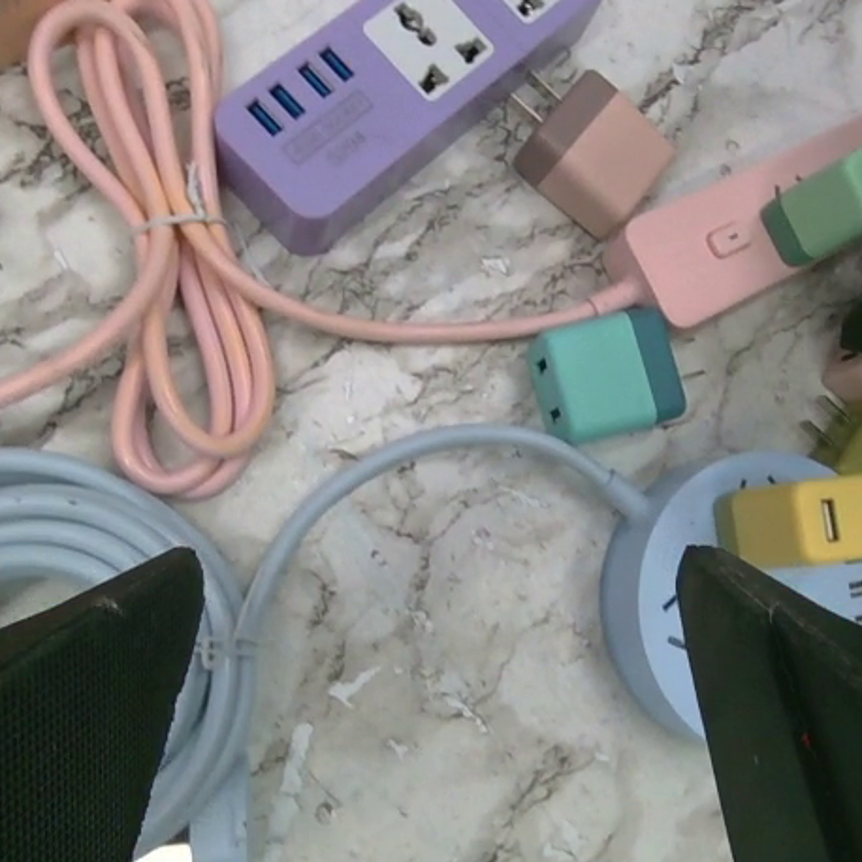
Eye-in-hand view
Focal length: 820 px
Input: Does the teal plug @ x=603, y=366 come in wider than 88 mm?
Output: No.
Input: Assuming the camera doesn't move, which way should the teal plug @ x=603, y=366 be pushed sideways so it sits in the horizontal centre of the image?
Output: Left.
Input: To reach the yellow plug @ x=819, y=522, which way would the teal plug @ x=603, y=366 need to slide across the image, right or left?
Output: Right.
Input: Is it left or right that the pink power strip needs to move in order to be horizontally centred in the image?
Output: Left.
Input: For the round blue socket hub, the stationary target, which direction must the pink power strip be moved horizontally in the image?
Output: Right.
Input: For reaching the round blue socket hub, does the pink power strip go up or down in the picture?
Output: Down.
